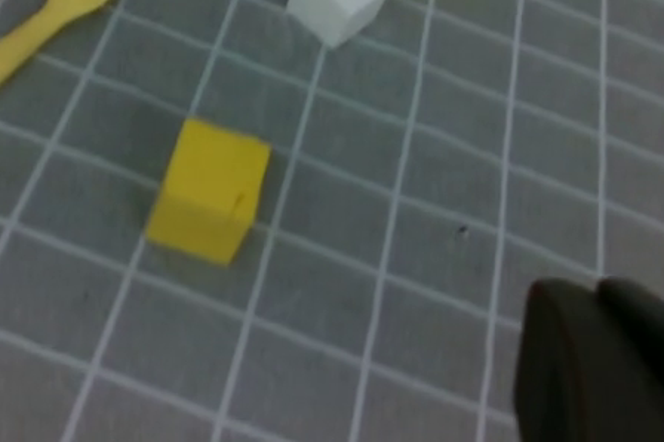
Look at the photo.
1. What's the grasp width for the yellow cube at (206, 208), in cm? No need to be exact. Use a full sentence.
The width of the yellow cube at (206, 208) is 3 cm.
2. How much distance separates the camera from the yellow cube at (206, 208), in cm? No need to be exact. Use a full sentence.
The z-distance from the camera to the yellow cube at (206, 208) is 32 cm.
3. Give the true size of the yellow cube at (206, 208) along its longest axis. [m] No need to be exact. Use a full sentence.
At full length, the yellow cube at (206, 208) measures close to 0.05 m.
